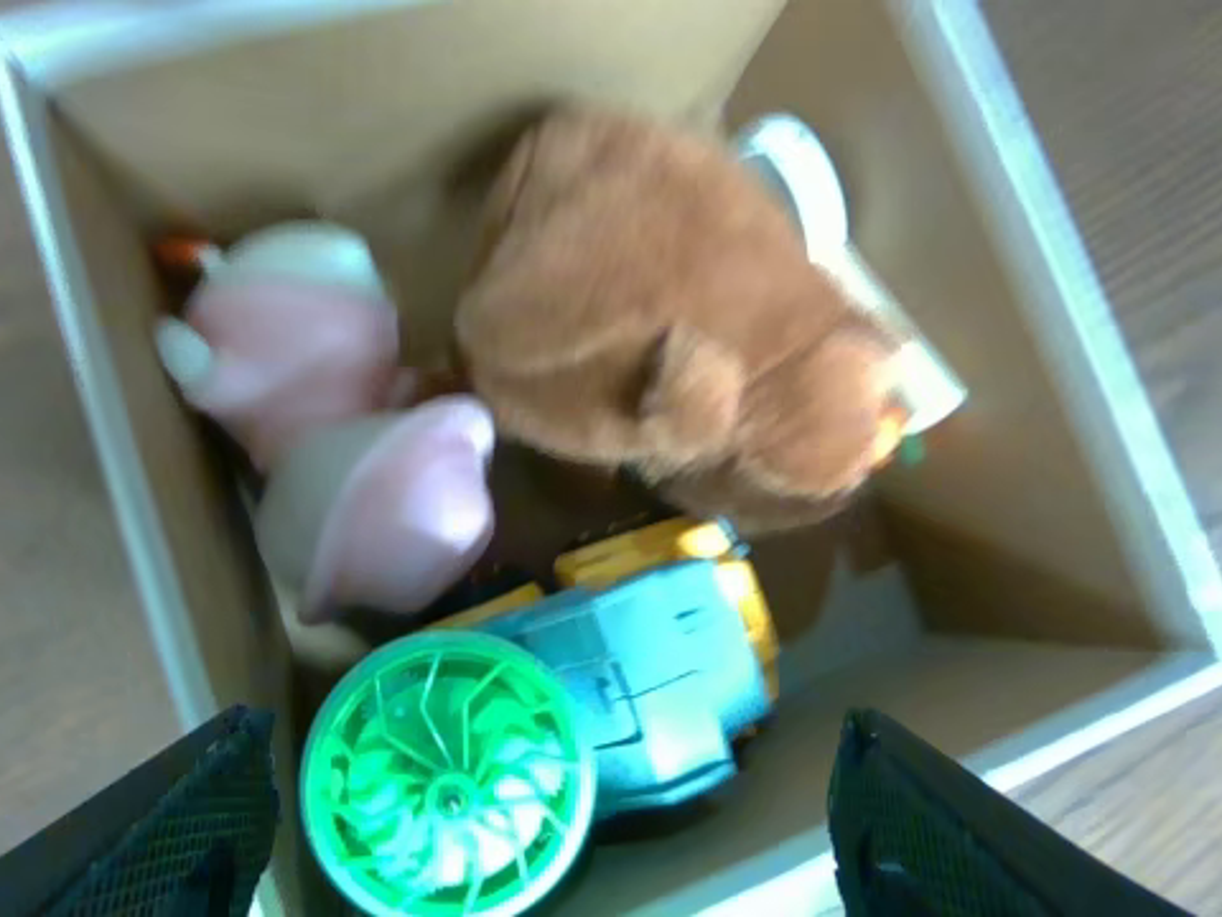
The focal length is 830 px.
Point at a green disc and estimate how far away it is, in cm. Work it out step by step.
Location: (446, 760)
Edge pixels: (304, 774), (594, 774)
Size in pixels = 594 − 304 = 290 px
Actual size ≈ 5.0 cm
Distance = focal length × actual size ÷ size in pixels = 830 × 5.0 ÷ 290 = 14.3 cm
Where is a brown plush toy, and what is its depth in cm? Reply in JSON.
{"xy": [673, 355], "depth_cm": 17.0}
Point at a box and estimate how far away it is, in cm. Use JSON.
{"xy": [1029, 622], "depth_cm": 20.7}
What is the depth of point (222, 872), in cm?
8.6
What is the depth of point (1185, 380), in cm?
29.0
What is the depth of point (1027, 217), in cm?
16.5
